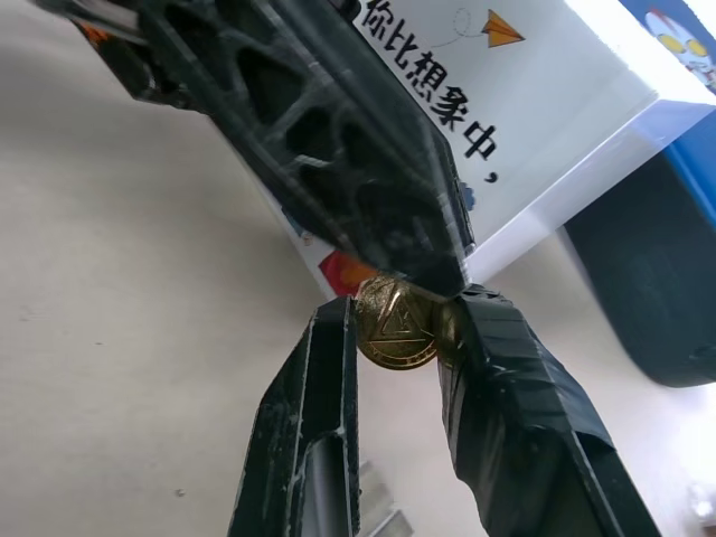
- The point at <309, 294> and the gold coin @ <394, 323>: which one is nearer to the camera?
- The gold coin @ <394, 323>, it seems.
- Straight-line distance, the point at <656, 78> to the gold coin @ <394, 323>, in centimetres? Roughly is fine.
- I'd say 9 cm.
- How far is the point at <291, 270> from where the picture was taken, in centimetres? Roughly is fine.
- Roughly 20 cm from the viewpoint.
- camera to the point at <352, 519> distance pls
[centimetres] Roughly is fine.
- Around 6 cm.
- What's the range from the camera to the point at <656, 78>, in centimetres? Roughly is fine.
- I'd say 11 cm.
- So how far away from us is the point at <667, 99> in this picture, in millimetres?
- About 111 mm.
